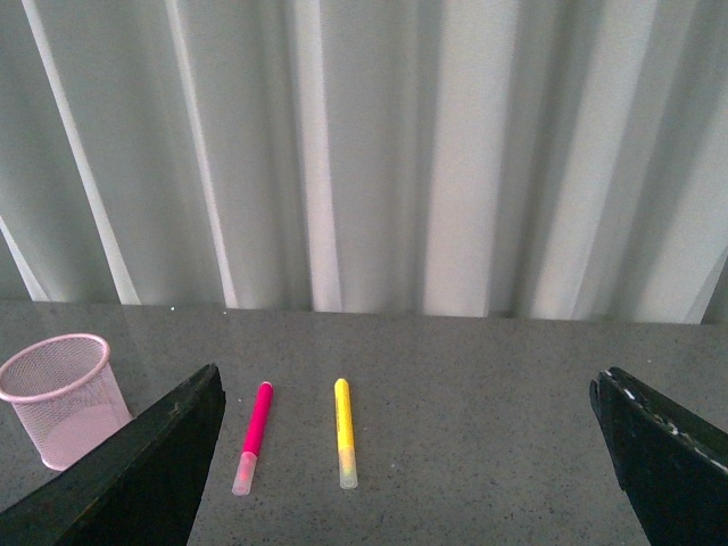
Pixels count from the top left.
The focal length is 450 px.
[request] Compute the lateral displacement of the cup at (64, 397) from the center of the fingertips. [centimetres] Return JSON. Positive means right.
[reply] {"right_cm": -25.9}
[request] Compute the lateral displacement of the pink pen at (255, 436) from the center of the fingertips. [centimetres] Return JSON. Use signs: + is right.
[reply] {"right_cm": -11.6}
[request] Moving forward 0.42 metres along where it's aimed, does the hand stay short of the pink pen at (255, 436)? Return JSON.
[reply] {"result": false}
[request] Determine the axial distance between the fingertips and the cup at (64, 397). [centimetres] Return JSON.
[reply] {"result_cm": 19.8}
